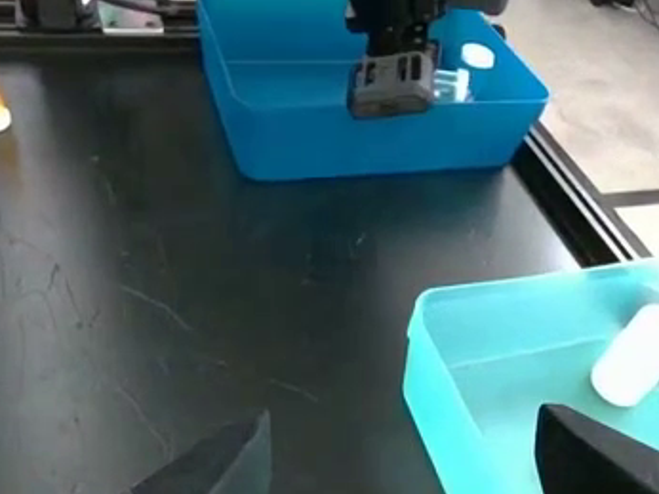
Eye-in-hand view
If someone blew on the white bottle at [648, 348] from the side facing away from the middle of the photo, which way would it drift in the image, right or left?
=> Left.
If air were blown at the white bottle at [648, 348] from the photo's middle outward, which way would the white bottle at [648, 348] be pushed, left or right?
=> Right.
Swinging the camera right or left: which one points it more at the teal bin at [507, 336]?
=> Right.
